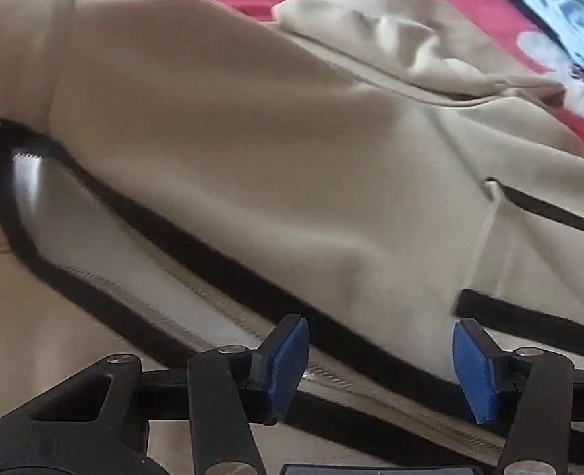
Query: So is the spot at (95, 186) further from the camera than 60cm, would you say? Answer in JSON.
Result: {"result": false}
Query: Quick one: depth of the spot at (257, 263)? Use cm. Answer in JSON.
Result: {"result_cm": 21.9}
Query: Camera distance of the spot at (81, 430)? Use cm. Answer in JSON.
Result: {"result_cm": 7.3}
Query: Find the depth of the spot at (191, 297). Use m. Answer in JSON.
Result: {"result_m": 0.203}
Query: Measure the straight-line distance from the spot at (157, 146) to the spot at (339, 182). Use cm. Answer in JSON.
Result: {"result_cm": 9.5}
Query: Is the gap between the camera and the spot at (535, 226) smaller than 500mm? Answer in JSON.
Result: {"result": true}
